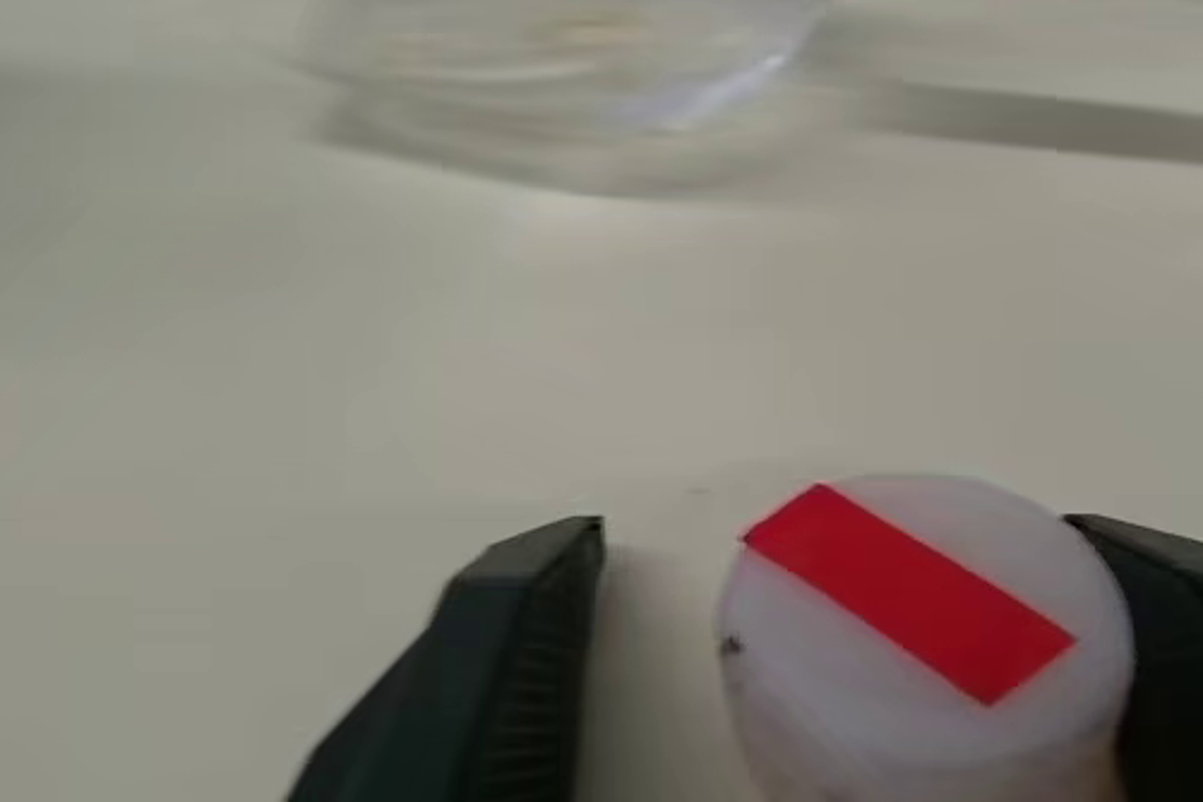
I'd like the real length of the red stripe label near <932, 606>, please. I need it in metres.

close to 0.028 m

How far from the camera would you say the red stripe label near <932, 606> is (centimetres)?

8.2 cm.

